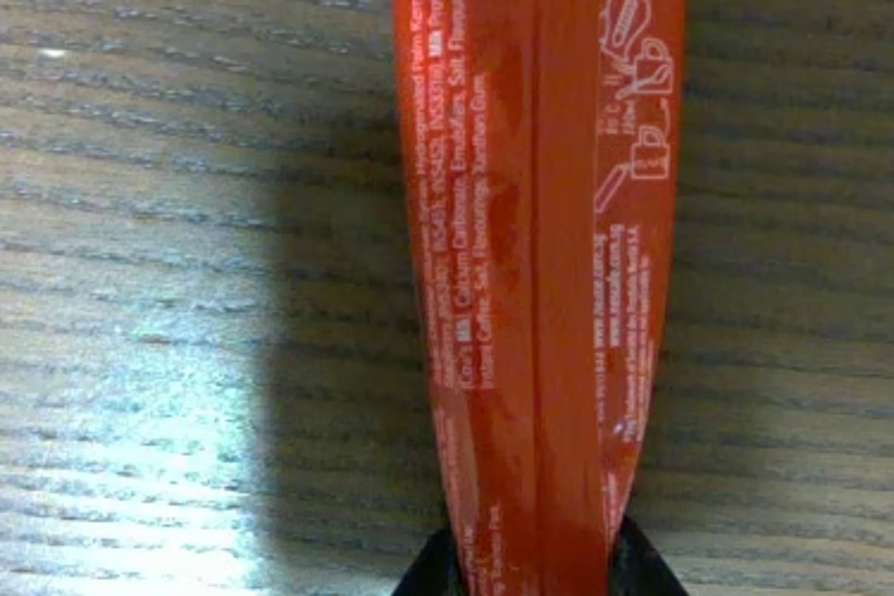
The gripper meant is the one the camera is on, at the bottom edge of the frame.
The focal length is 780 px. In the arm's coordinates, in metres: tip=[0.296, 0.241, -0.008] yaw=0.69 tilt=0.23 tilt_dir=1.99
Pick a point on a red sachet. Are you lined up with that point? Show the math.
Red sachet: pixel (535, 239)
Going straight down, the gripper lands at: (513, 590)
Error right in the picture ≈ 0.001 m
Error up in the picture ≈ 0.045 m
Picture right, in the arm's axes = (cos(yaw), sin(yaw)) = (cos(0.69), sin(0.69)) = (0.771, 0.637)
Picture up, in the arm's axes = (-sin(yaw), cos(yaw)) = (-0.637, 0.771)
Move = error right · picture right + error up · picture up = 0.001 · (0.771, 0.637) + 0.045 · (-0.637, 0.771) = (-0.028, 0.035) m
Goal = tip + move = (0.296, 0.241) + (-0.028, 0.035) = (0.268, 0.276) m
Length of the move = √((-0.028)² + 0.035²) = 0.045 m
Lined up (within 0.02 m)? 0.045 ≥ 0.02, so no
